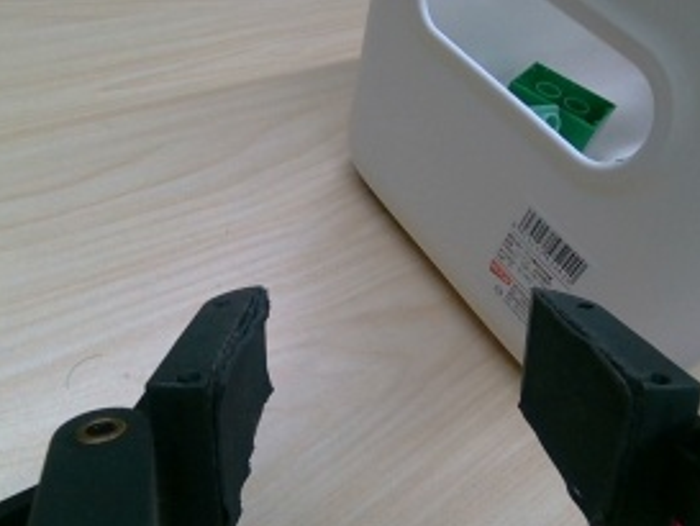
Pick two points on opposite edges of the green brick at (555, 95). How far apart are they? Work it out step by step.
Physical size ~ 4.7 cm
Endpoints: (523, 69), (595, 127)
Size in pixels = sqrt((595 - 523)**2 + (127 - 69)**2) = 92 px
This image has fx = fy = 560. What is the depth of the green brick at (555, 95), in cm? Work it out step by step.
Depth = focal length * physical size / size in pixels = 560 * 4.7 / 92 = 28.6 cm
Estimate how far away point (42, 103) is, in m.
0.24
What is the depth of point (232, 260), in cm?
21.2
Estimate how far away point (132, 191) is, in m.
0.22
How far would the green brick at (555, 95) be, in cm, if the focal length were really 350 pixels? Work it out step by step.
Depth = focal length * physical size / size in pixels = 350 * 4.7 / 92 = 17.9 cm
